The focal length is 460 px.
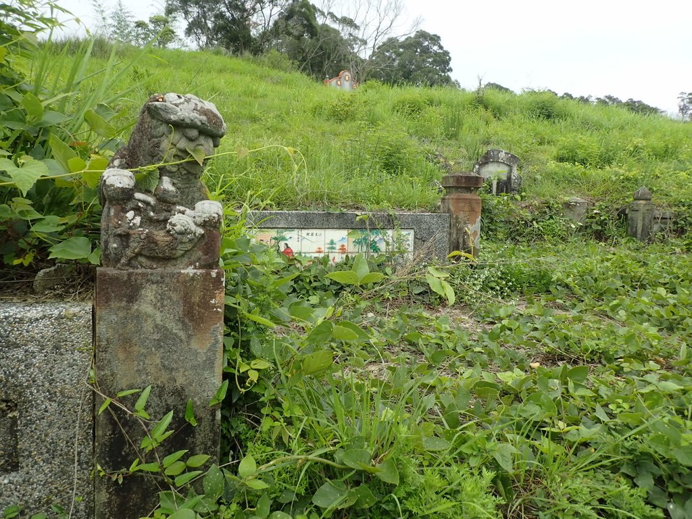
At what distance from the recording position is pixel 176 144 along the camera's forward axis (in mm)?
1379

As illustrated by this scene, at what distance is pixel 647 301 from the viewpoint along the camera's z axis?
3.10m

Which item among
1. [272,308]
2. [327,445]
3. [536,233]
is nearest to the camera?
[327,445]

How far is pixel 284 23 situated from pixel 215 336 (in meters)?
23.6

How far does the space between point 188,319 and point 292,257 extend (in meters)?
2.05

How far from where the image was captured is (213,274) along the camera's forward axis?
1.41 m

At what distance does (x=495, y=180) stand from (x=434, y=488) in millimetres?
5303

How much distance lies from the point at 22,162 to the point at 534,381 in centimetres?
204

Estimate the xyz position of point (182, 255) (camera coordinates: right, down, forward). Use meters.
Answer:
(-0.49, -0.01, 1.39)

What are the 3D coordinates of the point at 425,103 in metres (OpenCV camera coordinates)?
(1.57, -3.08, 9.09)

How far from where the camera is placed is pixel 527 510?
1378 mm

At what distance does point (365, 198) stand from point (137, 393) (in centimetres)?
324

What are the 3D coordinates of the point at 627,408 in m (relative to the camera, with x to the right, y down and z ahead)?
(1.02, 0.54, 1.67)

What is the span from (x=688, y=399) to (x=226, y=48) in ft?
70.7

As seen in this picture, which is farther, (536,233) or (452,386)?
(536,233)

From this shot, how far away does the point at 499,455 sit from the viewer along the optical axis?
1.41 m

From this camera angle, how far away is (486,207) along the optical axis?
17.7ft

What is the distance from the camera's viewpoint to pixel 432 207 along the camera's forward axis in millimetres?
4621

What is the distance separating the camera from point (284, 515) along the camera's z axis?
1227 millimetres

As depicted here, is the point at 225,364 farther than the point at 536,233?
No

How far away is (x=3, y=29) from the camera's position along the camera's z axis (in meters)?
1.65

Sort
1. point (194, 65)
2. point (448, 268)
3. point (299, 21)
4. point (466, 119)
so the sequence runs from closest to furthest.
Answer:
point (448, 268)
point (466, 119)
point (194, 65)
point (299, 21)

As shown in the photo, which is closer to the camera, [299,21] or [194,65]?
[194,65]
